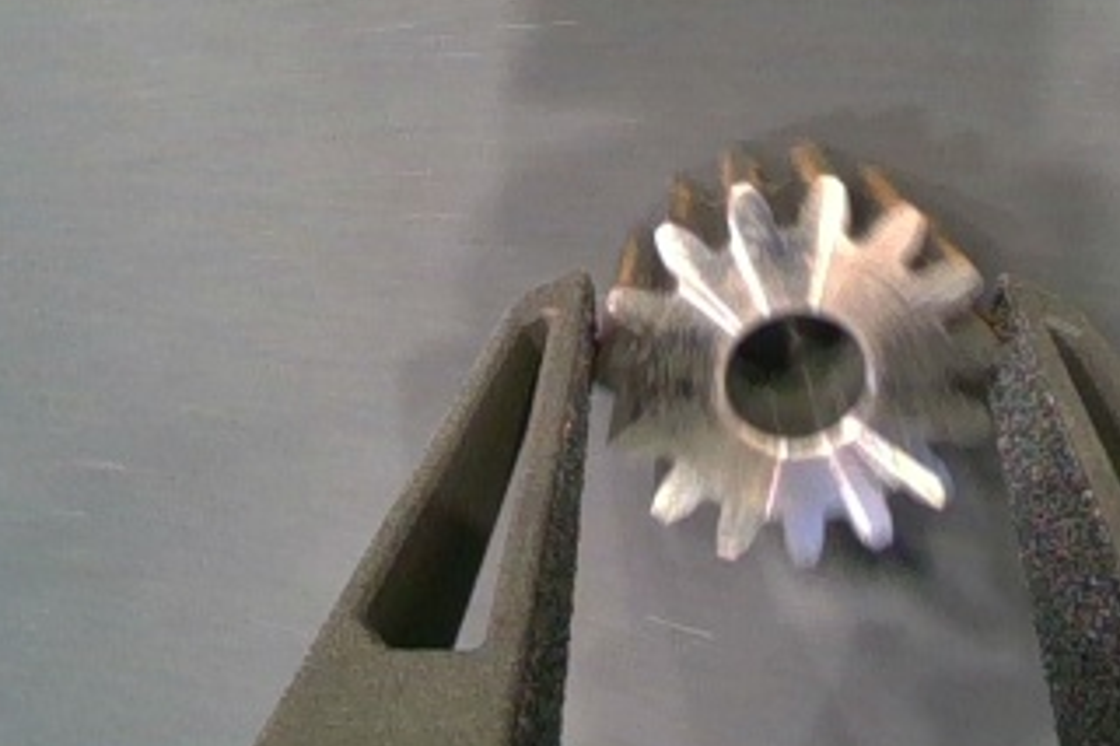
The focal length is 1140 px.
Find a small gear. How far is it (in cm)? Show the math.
Position in the image: (789, 362)
Opposite edges: (790, 226), (798, 562)
Apparent size = sqrt((798 - 790)**2 + (562 - 226)**2) = 336 px
Actual size ~ 3.9 cm
Distance = focal length * actual size / apparent size = 1140 * 3.9 / 336 = 13.2 cm
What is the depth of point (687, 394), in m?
0.124
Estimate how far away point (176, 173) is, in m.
0.142
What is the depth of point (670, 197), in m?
0.140
